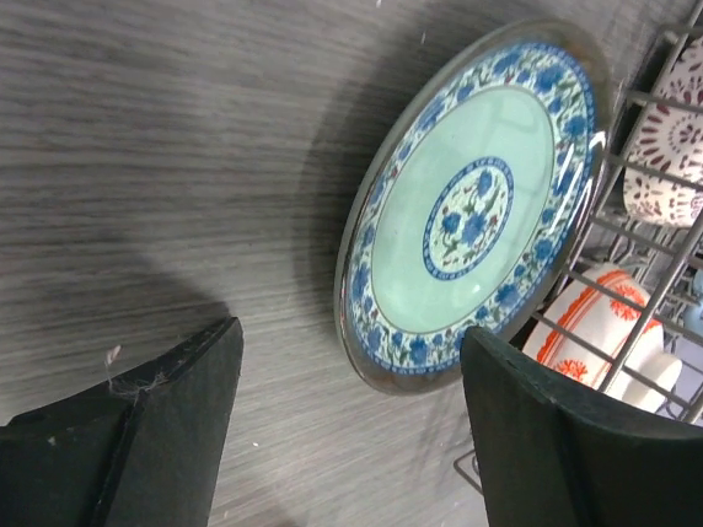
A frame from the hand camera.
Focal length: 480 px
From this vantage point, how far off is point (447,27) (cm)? About 15.1cm
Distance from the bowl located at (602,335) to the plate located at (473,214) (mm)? About 121mm
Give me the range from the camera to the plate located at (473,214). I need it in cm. About 19.7cm
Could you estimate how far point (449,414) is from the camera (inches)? About 11.0in
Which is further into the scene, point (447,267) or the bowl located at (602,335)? The bowl located at (602,335)
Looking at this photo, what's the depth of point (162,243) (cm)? About 12.4cm
